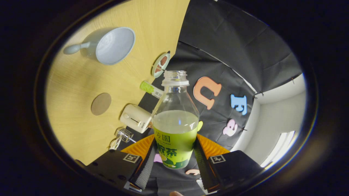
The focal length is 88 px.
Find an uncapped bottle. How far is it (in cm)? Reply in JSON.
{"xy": [175, 122], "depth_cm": 9.3}
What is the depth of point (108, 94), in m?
0.31
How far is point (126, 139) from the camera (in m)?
0.62
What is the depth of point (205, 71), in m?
0.79
